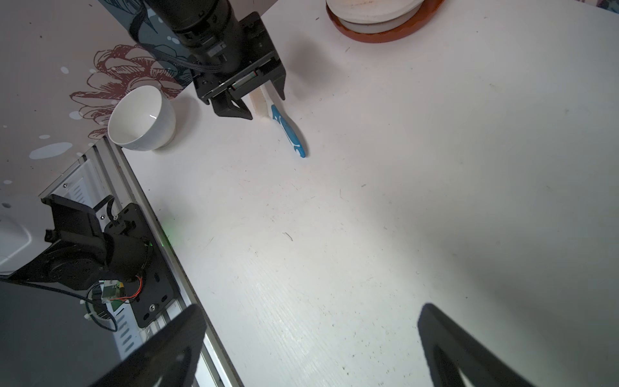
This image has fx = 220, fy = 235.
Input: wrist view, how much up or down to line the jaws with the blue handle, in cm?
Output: up 0.9 centimeters
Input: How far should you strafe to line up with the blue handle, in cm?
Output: left 3.5 centimeters
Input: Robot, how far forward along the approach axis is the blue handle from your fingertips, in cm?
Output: 29.5 centimeters
